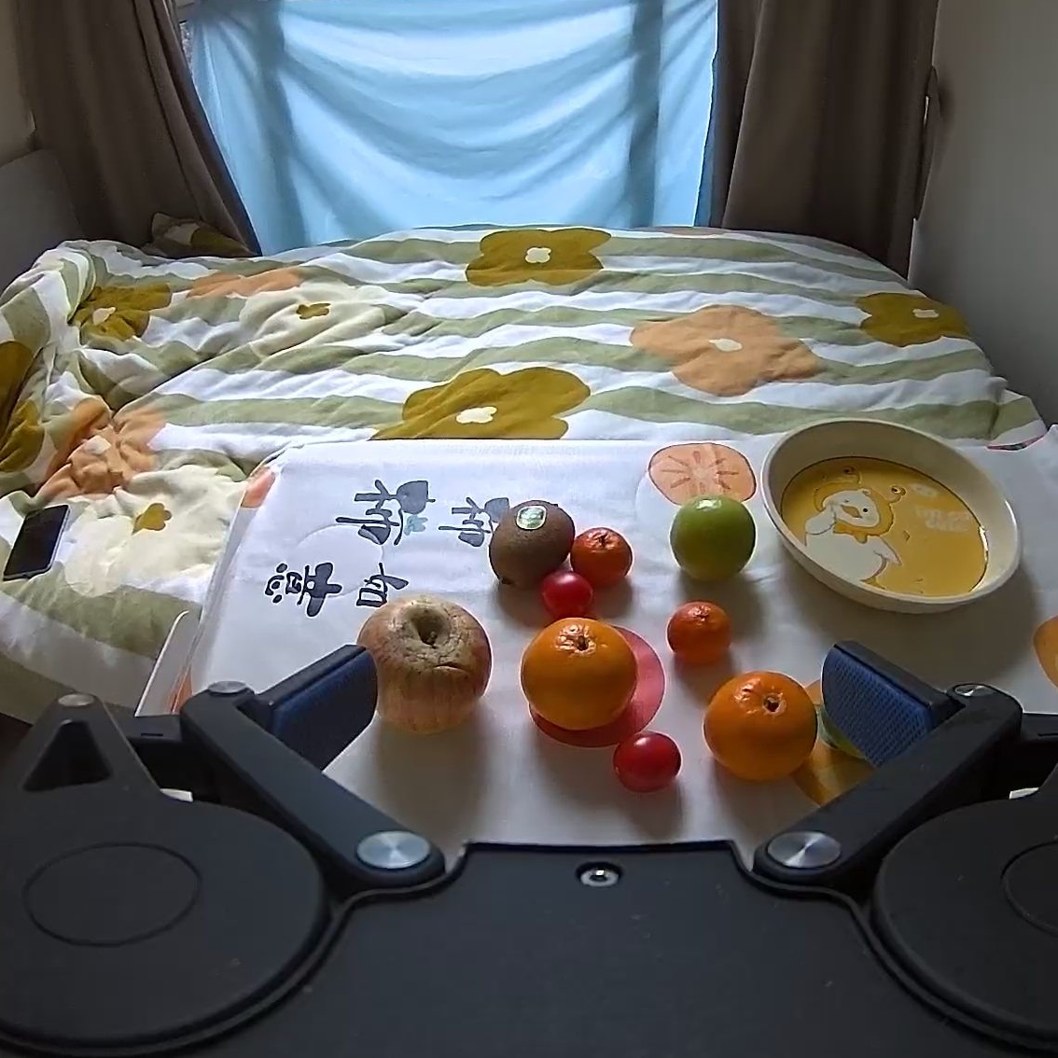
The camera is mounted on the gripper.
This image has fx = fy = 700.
### Give me the width of the green apple, please.
A: 16.6 cm
B: 5.4 cm
C: 29.2 cm
D: 9.4 cm
B

### Figure out whether the flowered quilt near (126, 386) or the kiwi is nearer the camera.
A: the kiwi
B: the flowered quilt
A

### Judging by the image, how wide do you think the kiwi is?
A: 9.5 cm
B: 1.2 cm
C: 2.3 cm
D: 4.7 cm
D

### Which one is more distant from the lens: the cherry tomato near (645, 760) or the green apple?
A: the green apple
B: the cherry tomato
A

